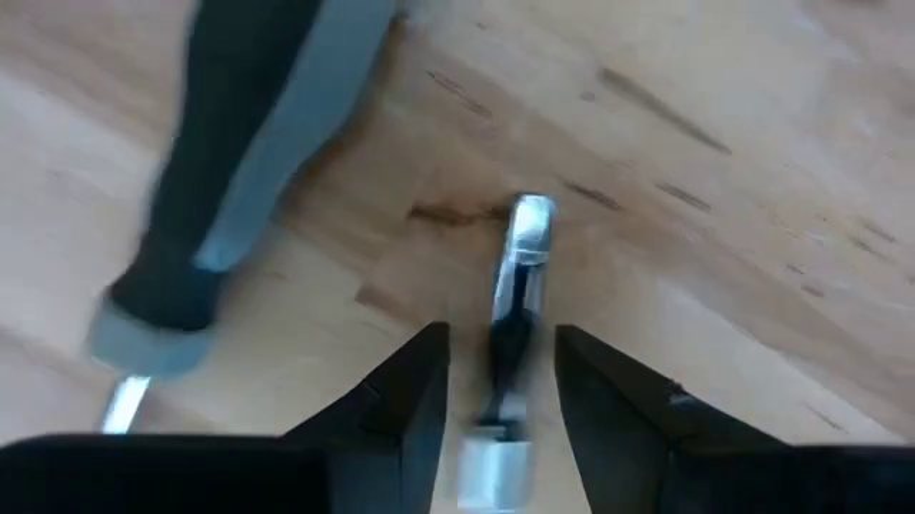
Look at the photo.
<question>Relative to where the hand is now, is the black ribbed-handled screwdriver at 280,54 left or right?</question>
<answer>Left.</answer>
